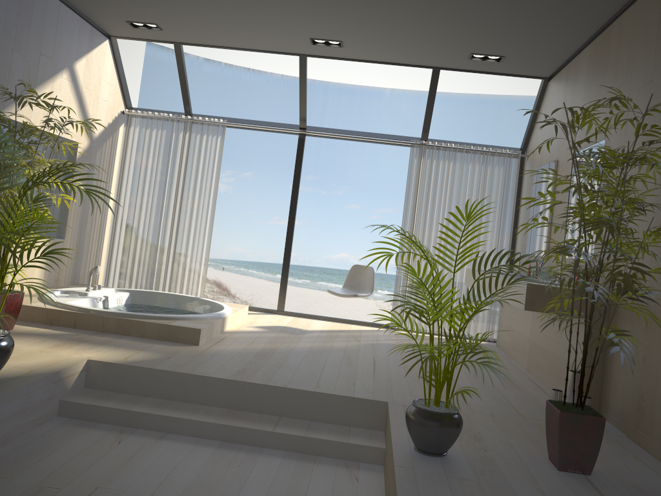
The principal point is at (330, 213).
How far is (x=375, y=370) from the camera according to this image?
414cm

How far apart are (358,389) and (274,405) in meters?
0.53

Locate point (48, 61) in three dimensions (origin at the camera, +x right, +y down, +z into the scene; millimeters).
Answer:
(-2482, -1335, 5021)

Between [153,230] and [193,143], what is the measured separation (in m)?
1.09

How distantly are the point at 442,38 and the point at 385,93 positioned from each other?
39.5 feet

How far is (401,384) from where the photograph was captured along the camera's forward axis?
12.5 ft

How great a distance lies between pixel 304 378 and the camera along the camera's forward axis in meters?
3.65

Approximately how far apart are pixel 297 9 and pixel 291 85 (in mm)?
12284

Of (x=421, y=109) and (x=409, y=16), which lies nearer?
(x=409, y=16)

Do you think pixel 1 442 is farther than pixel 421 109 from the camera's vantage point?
No

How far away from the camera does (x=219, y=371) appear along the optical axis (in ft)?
11.7

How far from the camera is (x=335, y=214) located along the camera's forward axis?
16733mm

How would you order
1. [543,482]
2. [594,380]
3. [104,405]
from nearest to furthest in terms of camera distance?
[543,482]
[104,405]
[594,380]

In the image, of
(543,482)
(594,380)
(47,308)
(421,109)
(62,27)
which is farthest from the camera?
(421,109)

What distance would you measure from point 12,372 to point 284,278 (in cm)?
360

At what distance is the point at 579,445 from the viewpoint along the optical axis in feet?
8.29

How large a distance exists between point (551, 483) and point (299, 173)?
4.57 m

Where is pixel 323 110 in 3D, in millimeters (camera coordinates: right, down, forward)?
(-219, -3034, 16853)

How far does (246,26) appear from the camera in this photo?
5273mm

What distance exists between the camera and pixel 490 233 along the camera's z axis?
20.4 feet

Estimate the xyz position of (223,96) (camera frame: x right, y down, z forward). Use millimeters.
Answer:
(-3055, -3328, 16242)

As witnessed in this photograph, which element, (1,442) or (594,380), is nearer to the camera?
(1,442)

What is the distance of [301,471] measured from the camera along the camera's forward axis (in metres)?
2.86
